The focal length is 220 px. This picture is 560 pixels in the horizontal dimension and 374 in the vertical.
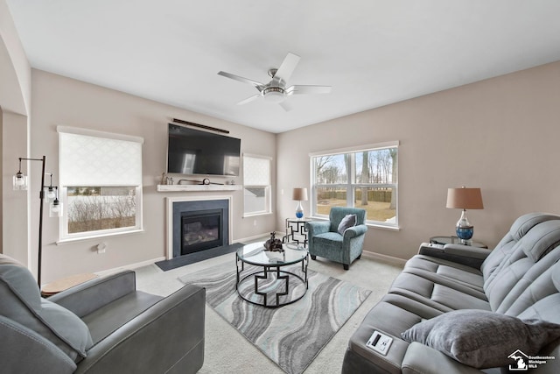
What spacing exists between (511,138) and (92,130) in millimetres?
5349

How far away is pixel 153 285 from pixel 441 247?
3.43 meters

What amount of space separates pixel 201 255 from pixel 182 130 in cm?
219

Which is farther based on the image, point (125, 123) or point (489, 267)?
point (125, 123)

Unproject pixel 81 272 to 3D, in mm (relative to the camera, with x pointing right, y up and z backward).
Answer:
(-2627, -1137, -2859)

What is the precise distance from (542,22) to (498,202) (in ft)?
6.24

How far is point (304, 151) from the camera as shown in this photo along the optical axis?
484 centimetres

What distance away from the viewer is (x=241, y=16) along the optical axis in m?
1.77

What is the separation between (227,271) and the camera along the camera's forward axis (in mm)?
3102

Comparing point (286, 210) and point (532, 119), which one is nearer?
point (532, 119)

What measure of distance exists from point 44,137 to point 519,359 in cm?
430

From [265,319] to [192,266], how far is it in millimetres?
1768

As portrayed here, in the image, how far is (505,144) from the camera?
8.75ft

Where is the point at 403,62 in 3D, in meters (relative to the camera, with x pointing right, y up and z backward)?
(1.37, 1.38, -2.39)

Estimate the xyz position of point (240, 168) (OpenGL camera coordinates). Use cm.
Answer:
(-87, 40, -473)

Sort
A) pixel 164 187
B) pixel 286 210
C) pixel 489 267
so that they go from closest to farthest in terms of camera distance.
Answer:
pixel 489 267 < pixel 164 187 < pixel 286 210

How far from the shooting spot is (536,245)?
1422 mm

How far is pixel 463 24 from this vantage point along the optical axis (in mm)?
1846

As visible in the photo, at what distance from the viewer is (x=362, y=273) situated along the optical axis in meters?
3.10

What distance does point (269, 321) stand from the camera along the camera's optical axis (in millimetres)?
2020

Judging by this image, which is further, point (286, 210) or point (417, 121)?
point (286, 210)

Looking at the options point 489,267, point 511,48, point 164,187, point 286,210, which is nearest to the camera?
point 489,267

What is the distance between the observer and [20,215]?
2305mm
